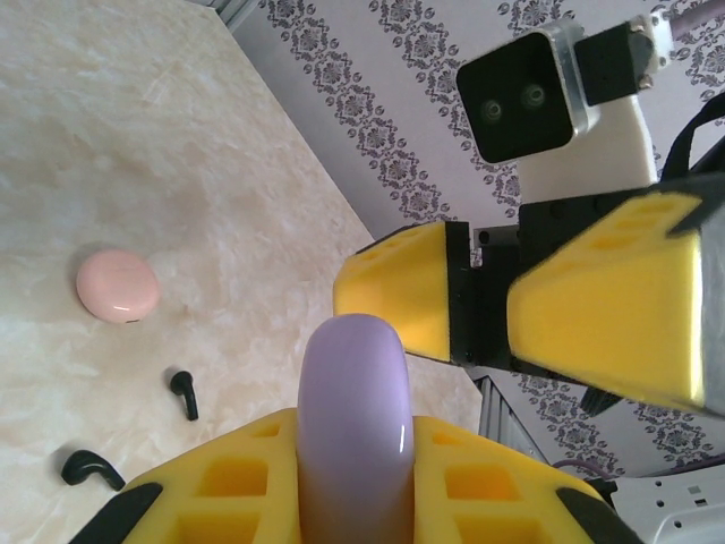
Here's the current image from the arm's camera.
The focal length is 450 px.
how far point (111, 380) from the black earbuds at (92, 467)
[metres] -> 0.054 meters.
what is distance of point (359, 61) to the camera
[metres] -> 0.661 meters.
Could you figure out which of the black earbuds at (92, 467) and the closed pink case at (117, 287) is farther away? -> The closed pink case.
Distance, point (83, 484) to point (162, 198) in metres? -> 0.223 meters.
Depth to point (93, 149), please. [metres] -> 0.335 meters.
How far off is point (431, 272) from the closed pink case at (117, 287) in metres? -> 0.200 meters.
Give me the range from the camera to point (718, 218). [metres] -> 0.092 meters.
